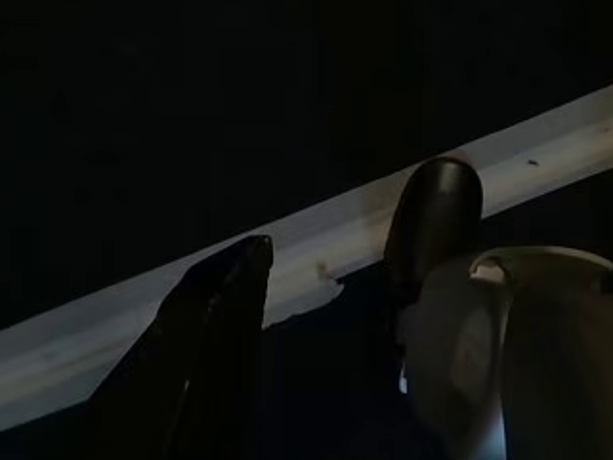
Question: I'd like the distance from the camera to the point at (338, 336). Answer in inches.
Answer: The point at (338, 336) sits about 25.1 inches away.

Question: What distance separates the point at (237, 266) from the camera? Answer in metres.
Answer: Approximately 0.097 metres.

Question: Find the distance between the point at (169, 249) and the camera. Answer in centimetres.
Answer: Around 63.9 centimetres.

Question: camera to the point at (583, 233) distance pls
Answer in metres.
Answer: Roughly 0.604 metres from the viewpoint.

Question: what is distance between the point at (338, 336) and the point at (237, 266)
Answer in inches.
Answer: Somewhere around 21.6 inches.

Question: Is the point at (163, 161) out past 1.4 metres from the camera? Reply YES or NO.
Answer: NO.

